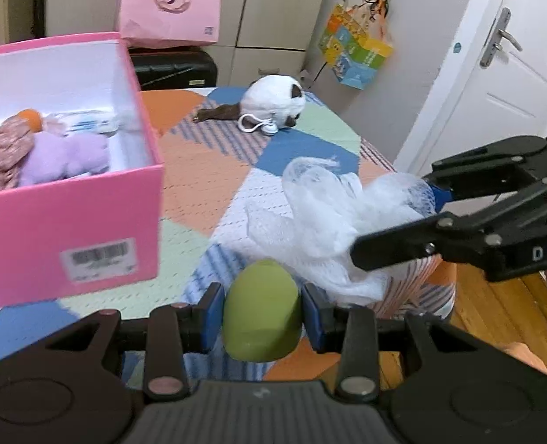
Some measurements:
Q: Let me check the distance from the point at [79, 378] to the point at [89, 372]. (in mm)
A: 3 millimetres
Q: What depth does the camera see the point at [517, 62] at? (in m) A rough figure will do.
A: 0.83 metres
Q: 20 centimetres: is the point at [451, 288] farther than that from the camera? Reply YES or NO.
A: YES
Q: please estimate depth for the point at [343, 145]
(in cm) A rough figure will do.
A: 46 centimetres
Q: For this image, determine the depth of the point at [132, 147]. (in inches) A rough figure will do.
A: 10 inches
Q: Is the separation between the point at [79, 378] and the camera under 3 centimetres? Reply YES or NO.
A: NO
